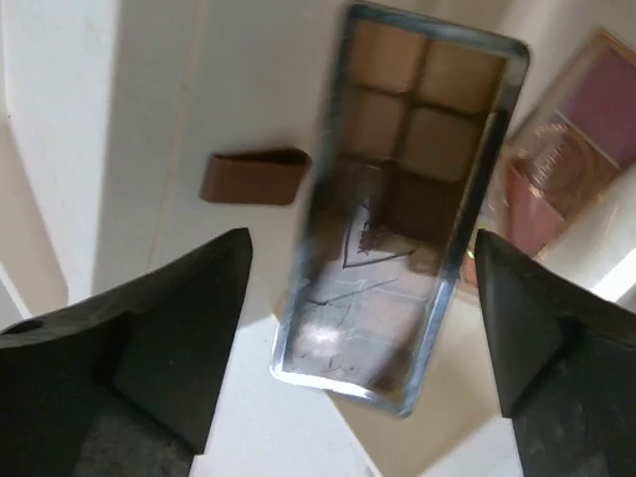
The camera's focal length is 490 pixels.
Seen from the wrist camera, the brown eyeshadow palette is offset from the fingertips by 1 centimeter right.
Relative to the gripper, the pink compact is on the right.
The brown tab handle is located 5 centimeters from the end effector's fingertips.
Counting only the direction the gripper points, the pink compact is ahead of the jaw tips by 6 centimeters.
